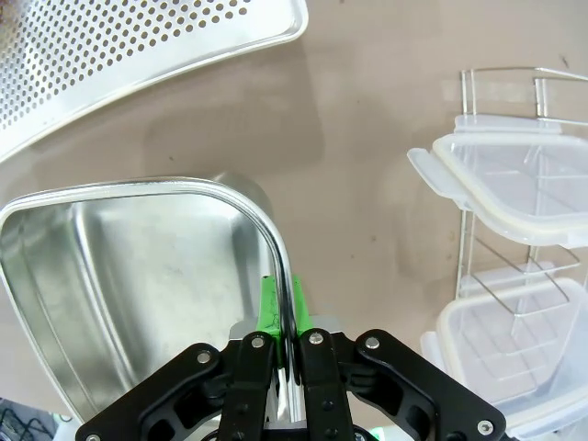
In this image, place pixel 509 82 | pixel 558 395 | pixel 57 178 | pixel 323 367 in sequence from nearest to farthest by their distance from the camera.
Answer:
pixel 323 367
pixel 558 395
pixel 509 82
pixel 57 178

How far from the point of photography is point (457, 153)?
0.705 ft

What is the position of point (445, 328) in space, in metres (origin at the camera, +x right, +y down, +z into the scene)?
(0.132, 0.088, 0.264)

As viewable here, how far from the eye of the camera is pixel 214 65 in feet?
0.826

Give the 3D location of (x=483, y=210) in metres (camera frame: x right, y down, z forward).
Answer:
(0.100, -0.009, 0.156)

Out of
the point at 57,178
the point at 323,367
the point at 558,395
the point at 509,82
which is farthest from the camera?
the point at 57,178

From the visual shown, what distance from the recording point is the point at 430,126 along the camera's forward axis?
10.38 inches

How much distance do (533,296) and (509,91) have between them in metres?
0.221

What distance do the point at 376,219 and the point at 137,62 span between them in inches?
9.97

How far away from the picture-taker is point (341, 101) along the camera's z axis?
260 mm

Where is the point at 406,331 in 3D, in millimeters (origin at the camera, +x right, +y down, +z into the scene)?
(123, 113, 340)

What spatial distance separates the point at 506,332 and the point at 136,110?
0.438 m

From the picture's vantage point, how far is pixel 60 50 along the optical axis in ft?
0.753

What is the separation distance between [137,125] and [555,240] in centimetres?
32.4

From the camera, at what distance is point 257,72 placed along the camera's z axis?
0.254 m

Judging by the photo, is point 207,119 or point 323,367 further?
point 207,119

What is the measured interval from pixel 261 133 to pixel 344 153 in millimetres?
72

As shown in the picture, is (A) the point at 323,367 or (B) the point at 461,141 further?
(B) the point at 461,141

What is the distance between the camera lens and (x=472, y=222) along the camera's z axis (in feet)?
0.958

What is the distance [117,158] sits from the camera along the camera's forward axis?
0.925 feet

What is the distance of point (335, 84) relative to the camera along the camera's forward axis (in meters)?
0.256

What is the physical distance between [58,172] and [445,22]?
401 millimetres

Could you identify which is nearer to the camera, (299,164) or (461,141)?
(461,141)
